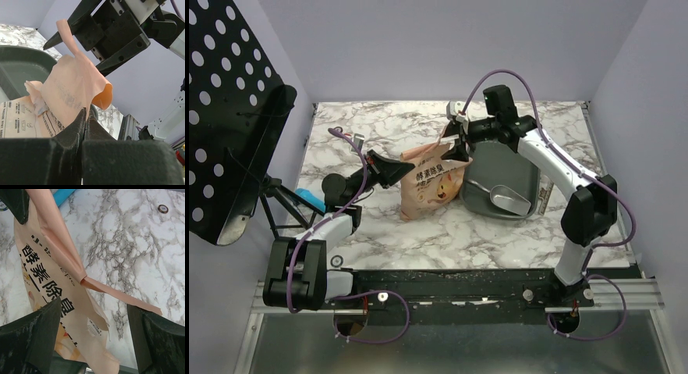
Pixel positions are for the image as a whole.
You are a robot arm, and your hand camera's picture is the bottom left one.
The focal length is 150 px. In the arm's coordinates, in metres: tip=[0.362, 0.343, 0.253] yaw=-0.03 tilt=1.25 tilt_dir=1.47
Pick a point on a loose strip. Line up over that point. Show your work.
Loose strip: pixel (122, 297)
Spot straight below the gripper: (93, 302)
Offset right in the image ≈ 0.018 m
Offset up in the image ≈ -0.003 m
Image right, in the arm's axes = (cos(yaw), sin(yaw)) = (cos(-0.03), sin(-0.03)) = (1.000, -0.030)
Image up, in the arm's axes = (-sin(yaw), cos(yaw)) = (0.030, 1.000)
Move = offset right × image right + offset up × image up = 0.018 × (1.000, -0.030) + (-0.003) × (0.030, 1.000) = (0.018, -0.004) m
Goal = tip + move = (0.362, 0.343) + (0.018, -0.004) = (0.380, 0.339) m
Distance to move = √(0.018² + (-0.004)²) = 0.018 m
Already lined up (within 0.02 m)? 0.018 < 0.02, so yes
